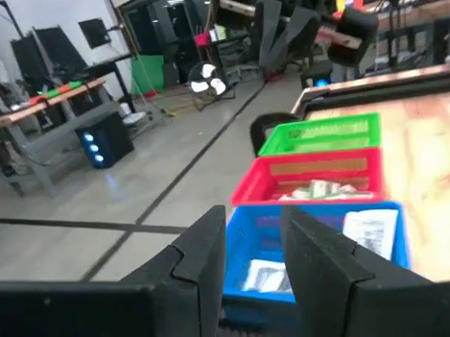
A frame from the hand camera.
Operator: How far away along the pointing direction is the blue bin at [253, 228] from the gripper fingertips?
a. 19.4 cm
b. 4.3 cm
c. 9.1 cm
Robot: a
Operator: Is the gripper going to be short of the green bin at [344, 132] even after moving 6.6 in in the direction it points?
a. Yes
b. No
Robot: a
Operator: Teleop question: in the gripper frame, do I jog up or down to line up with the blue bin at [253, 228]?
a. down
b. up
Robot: a
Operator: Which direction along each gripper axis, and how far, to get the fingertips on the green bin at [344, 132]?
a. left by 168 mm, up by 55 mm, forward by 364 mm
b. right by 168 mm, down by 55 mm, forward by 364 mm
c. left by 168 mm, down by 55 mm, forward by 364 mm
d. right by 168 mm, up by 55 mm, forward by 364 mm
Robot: b
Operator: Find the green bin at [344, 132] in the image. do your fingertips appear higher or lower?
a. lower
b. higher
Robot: a
